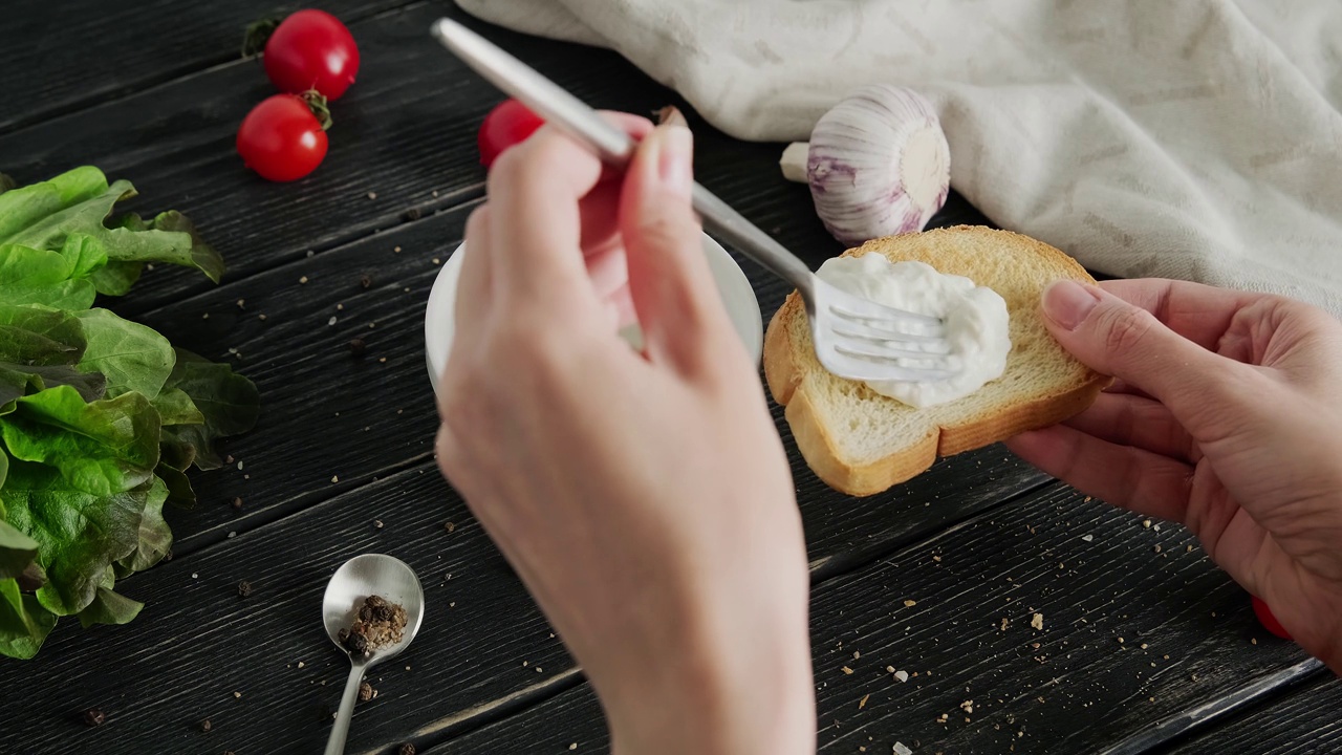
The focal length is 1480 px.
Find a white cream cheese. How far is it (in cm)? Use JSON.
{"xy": [934, 300], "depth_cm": 44.8}
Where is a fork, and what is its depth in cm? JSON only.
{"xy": [825, 305], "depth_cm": 42.9}
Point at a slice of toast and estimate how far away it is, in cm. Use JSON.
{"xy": [976, 419], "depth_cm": 44.8}
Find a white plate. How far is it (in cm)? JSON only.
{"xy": [717, 263], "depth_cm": 45.5}
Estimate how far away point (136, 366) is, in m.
0.447
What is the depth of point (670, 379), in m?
0.319
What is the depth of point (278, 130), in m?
0.530
